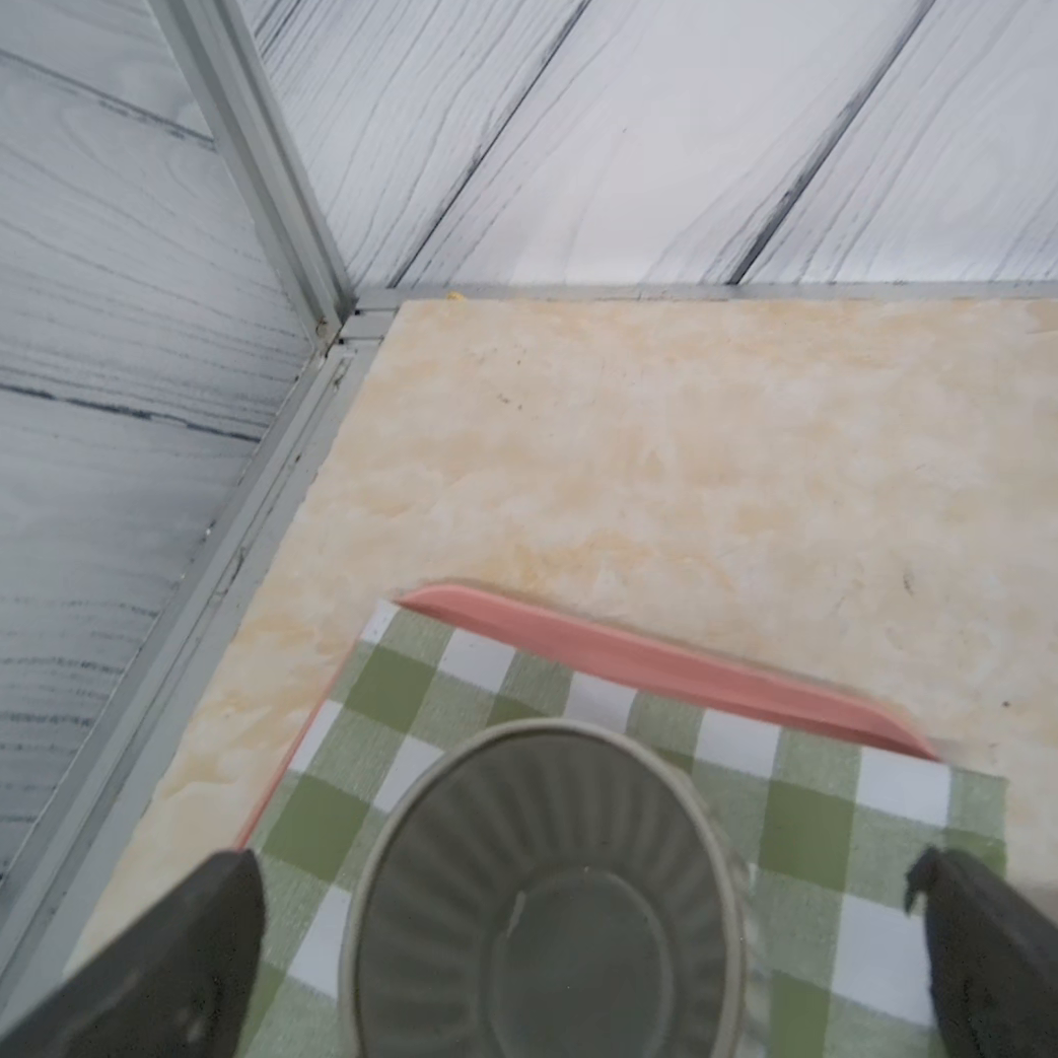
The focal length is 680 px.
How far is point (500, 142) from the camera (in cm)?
39.9
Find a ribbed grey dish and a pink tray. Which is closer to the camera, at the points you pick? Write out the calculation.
Ribbed grey dish: pixel (522, 822), depth: about 19.5 cm
Pink tray: pixel (627, 662), depth: about 25.1 cm
Comparison: 19.5 < 25.1
Answer: ribbed grey dish
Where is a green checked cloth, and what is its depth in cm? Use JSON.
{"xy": [815, 788], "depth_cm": 21.1}
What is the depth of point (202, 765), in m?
0.26
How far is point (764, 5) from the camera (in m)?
0.34
